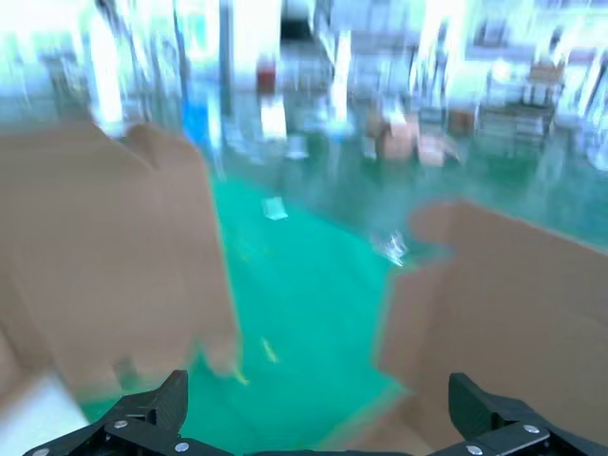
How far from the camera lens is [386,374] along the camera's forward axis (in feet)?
1.228

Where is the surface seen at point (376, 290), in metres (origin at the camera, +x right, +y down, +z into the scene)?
(0.116, 0.099, 0.609)

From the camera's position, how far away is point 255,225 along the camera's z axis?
80.6 cm

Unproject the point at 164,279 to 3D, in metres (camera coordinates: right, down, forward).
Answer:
(-0.148, 0.053, 0.389)

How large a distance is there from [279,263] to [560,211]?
2.432 m

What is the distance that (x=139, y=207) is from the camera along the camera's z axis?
0.355 m

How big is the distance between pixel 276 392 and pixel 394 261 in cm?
34.5

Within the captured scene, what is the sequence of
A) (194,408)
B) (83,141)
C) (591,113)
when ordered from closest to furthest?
(83,141)
(194,408)
(591,113)

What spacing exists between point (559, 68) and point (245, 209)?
3.908 meters

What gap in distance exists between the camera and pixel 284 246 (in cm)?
73.0

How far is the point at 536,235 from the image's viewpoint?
0.785ft

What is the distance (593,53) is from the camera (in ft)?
11.234

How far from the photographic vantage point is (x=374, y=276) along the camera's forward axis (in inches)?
25.26

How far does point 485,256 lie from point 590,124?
408.5cm

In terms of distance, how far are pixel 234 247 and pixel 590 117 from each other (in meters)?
3.974

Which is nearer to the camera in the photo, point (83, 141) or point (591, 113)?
point (83, 141)

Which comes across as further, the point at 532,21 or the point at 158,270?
the point at 532,21

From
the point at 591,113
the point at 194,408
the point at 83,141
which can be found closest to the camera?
the point at 83,141

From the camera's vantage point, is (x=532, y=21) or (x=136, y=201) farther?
(x=532, y=21)

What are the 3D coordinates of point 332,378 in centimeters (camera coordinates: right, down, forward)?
(3.3, 18.2, 45.3)

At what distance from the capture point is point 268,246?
728 mm

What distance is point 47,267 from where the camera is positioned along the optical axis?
1.163 feet

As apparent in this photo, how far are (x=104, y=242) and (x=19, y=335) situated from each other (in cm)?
14.4
